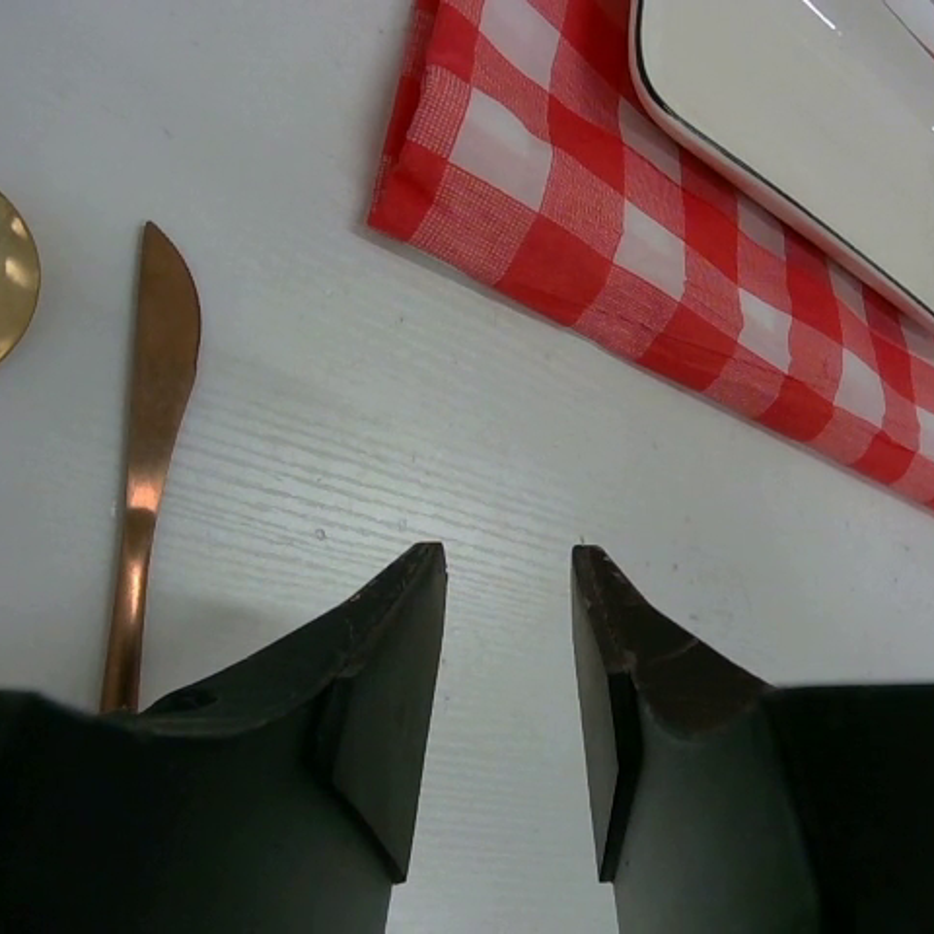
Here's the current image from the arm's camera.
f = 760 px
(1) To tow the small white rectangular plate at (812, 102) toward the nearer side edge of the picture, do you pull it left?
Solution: No.
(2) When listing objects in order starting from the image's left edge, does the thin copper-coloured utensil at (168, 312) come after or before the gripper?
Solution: Before.
